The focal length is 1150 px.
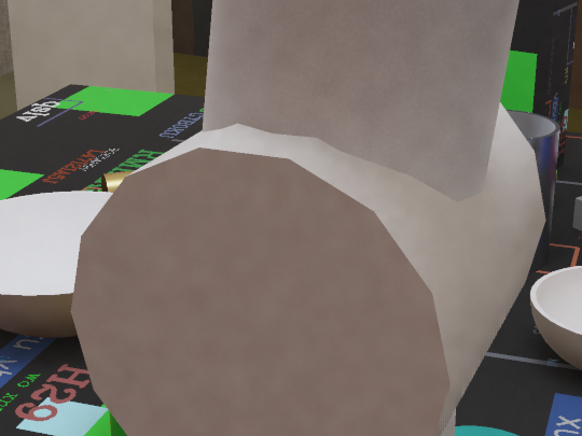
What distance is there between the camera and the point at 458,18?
278mm

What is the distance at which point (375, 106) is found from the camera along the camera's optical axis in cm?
28.1

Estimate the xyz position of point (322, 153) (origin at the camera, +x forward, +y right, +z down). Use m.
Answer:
(0.281, 0.008, -0.016)

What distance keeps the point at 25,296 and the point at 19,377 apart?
0.048m

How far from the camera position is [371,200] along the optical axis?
10.66 inches

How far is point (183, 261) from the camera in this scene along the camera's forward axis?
0.963ft

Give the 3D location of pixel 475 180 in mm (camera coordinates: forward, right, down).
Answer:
(311, 50, -10)

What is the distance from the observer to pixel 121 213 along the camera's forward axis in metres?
0.296

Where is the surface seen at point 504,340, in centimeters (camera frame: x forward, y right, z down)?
(67.8, 12.6, 7.3)

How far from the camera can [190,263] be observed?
0.293 metres

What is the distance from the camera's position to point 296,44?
279mm

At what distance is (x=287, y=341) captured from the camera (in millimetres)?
289

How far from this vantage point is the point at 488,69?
0.963 feet

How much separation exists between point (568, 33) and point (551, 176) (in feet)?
0.701
